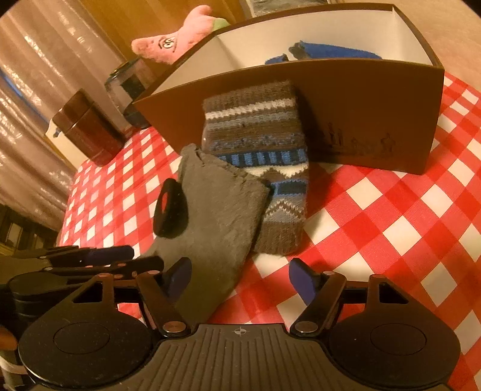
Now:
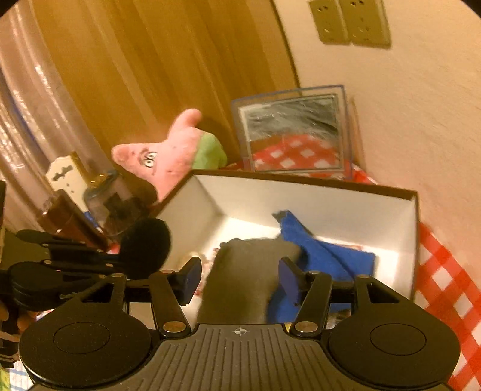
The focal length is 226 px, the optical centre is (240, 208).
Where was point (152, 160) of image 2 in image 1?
[171, 42]
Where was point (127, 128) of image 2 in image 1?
[143, 26]
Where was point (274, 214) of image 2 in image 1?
[290, 48]
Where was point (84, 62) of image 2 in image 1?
out of view
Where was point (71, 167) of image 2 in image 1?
hidden
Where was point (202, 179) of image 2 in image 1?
[223, 37]
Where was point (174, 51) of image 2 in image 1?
out of view
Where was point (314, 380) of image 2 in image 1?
on the gripper
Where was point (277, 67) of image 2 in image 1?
out of view
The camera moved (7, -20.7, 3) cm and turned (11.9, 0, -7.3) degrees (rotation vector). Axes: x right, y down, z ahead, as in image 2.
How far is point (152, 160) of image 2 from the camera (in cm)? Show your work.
Same point in image 1: (171, 42)
Lens distortion: too large to triangulate
Depth ≈ 43.4 cm
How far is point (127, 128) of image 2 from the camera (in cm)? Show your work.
Same point in image 1: (143, 26)
Lens distortion: too large to triangulate
Depth ≈ 44.1 cm
